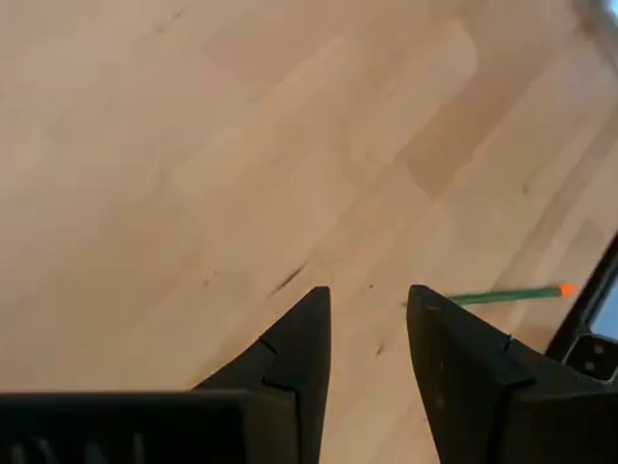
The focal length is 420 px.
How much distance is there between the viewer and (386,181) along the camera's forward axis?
1.019 ft

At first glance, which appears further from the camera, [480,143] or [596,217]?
[596,217]

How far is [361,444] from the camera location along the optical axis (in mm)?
296

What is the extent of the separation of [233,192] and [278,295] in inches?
2.86

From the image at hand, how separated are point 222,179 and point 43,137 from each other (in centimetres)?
9.6

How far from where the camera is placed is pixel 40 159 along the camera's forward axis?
0.226 metres

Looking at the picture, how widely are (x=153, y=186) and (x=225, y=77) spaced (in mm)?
82

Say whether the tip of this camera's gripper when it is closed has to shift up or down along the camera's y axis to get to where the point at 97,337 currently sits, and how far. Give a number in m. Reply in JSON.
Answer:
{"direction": "down", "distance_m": 0.038}

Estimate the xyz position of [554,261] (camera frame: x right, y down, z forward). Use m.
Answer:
(0.231, 0.027, 0.380)

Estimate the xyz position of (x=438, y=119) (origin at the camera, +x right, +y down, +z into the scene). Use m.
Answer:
(0.104, -0.090, 0.331)

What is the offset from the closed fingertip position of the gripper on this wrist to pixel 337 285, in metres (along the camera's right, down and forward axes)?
(0.005, 0.017, 0.184)

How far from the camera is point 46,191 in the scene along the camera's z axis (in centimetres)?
22.7

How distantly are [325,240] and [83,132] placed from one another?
158 millimetres

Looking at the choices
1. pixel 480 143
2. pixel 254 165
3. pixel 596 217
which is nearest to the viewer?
pixel 254 165

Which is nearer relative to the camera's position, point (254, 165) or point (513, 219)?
point (254, 165)

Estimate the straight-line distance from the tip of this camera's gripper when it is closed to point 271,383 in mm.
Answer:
53

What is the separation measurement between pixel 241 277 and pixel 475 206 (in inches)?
8.06

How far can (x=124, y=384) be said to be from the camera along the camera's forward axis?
0.238 metres

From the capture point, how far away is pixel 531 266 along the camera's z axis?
368mm

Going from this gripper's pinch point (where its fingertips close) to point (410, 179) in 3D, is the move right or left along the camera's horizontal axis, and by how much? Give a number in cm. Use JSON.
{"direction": "right", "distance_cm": 6.3}

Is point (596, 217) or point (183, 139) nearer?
point (183, 139)

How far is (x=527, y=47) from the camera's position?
37.4cm

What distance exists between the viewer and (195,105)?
25.8 centimetres

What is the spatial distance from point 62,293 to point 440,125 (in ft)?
0.938

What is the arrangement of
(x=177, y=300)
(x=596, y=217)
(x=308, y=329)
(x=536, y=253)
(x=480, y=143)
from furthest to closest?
(x=596, y=217), (x=536, y=253), (x=480, y=143), (x=177, y=300), (x=308, y=329)

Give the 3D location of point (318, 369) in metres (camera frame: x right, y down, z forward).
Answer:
(0.002, 0.027, 0.081)

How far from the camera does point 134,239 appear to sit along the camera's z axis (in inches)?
9.56
